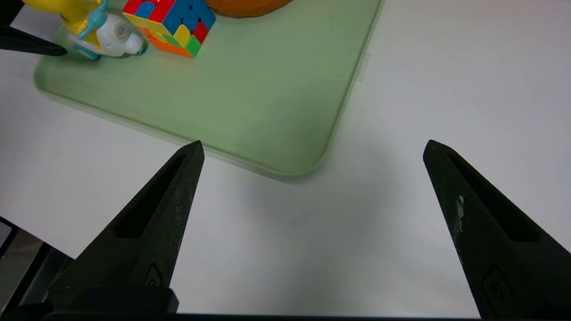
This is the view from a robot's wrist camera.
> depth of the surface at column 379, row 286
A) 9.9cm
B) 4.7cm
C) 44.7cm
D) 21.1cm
D) 21.1cm
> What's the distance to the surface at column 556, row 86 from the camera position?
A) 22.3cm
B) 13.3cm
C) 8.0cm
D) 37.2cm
A) 22.3cm
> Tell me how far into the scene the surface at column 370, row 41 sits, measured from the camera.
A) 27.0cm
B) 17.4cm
A) 27.0cm
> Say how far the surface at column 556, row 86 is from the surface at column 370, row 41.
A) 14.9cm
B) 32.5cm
A) 14.9cm
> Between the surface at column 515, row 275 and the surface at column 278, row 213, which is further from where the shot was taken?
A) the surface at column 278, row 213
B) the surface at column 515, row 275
A) the surface at column 278, row 213
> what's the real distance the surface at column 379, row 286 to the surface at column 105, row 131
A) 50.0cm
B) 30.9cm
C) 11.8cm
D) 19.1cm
B) 30.9cm
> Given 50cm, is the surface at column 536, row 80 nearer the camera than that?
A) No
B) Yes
B) Yes
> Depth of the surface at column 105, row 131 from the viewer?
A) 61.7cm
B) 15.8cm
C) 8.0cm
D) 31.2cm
D) 31.2cm
